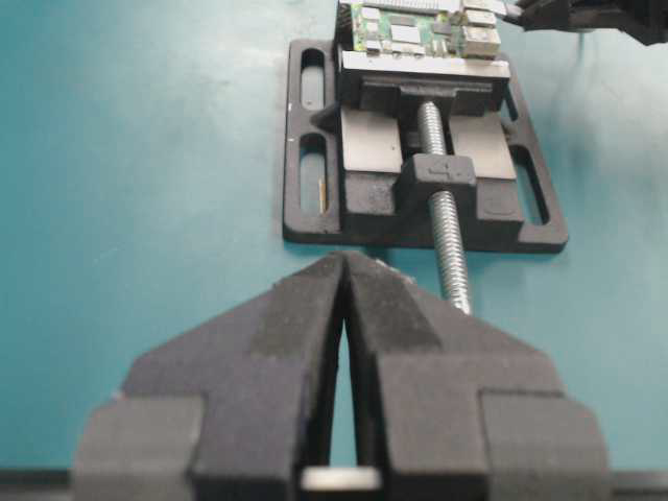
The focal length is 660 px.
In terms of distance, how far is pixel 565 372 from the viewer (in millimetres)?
332

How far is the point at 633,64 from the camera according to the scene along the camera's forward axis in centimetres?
53.1

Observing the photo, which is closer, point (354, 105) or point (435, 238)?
point (435, 238)

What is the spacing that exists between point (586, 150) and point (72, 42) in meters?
0.372

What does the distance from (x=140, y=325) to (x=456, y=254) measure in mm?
159

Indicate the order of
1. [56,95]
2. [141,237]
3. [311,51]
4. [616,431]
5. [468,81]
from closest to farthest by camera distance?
[616,431]
[141,237]
[468,81]
[56,95]
[311,51]

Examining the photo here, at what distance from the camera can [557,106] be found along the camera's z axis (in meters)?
0.482

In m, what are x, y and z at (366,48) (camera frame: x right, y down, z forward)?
(0.027, -0.121, 0.402)

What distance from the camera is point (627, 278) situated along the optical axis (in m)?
0.378

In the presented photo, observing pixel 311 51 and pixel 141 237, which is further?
pixel 311 51

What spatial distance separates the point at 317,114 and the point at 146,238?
0.455 ft

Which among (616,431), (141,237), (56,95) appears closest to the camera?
(616,431)

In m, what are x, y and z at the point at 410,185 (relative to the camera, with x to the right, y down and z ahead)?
(0.046, -0.032, 0.344)

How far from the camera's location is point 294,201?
0.379 meters

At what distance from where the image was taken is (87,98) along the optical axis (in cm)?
44.0

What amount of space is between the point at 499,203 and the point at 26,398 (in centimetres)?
25.8

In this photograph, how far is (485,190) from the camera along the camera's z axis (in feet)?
1.224

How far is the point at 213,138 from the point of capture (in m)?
0.426

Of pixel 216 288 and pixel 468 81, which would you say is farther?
pixel 468 81

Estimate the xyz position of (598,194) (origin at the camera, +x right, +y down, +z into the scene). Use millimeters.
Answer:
(176, -34, 423)

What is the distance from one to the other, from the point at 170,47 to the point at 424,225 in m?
0.248

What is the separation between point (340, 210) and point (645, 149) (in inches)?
9.23

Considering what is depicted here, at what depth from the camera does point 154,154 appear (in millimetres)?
410
